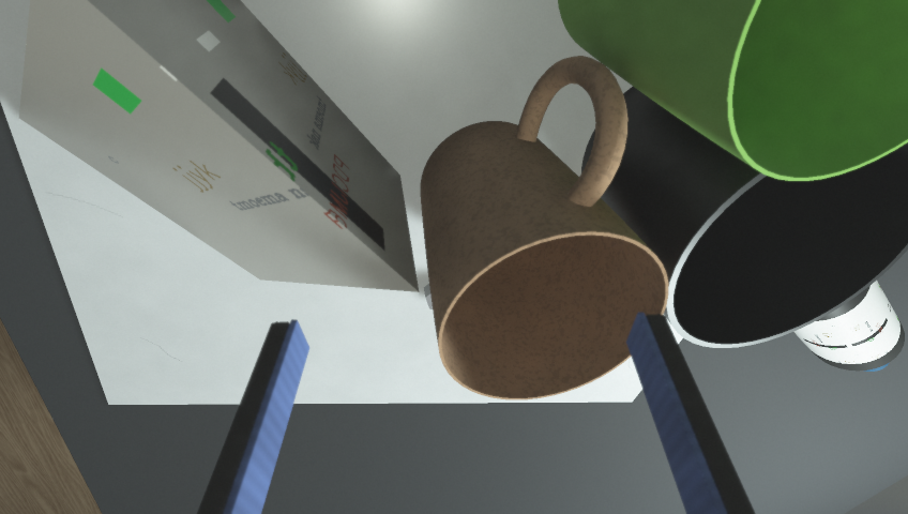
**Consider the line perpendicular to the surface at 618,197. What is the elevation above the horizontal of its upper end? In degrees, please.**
About 3°

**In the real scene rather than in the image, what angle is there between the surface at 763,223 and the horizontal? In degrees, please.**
About 87°

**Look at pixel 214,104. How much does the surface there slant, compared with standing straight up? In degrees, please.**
About 2°

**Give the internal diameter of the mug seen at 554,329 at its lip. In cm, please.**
About 8.7 cm

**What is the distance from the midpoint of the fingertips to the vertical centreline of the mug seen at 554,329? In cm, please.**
About 6.3 cm

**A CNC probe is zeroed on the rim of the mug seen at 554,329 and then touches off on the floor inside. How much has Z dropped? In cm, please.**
About 10.5 cm

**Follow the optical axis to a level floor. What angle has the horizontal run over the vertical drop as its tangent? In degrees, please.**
About 39°

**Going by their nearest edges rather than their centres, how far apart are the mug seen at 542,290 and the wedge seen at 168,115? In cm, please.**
About 0.6 cm

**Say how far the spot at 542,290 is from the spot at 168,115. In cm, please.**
About 17.9 cm

